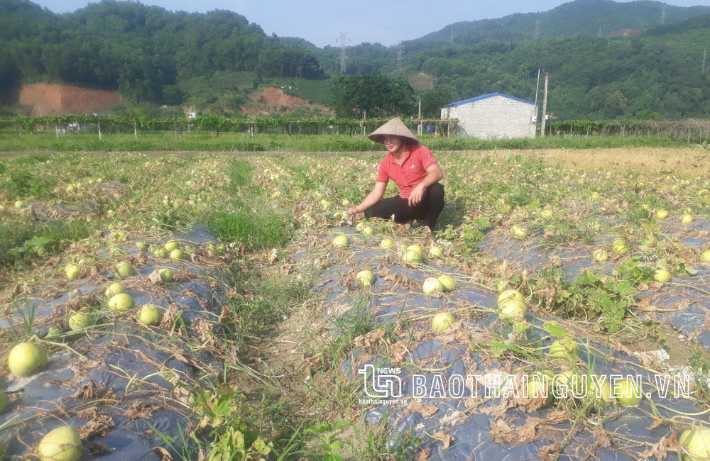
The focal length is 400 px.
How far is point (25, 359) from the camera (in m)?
2.113
